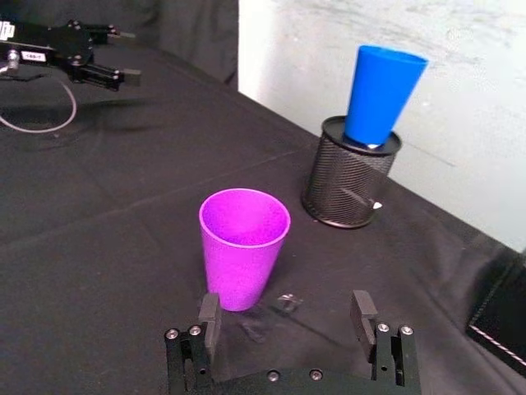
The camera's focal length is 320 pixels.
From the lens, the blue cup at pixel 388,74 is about 10.9 inches away.
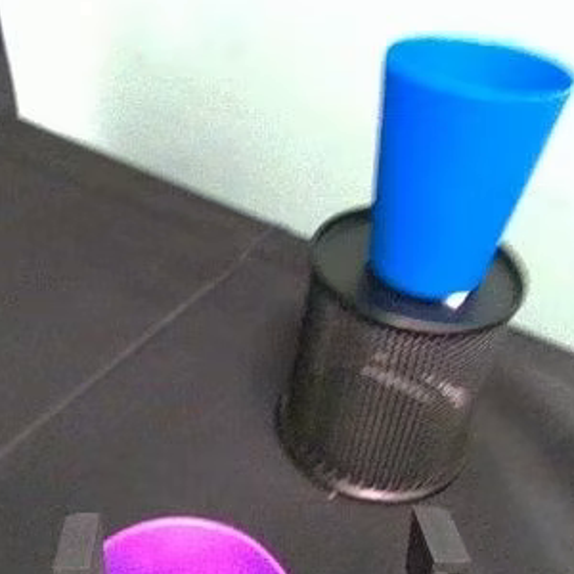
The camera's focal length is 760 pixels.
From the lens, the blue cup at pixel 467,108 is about 9.1 inches away.
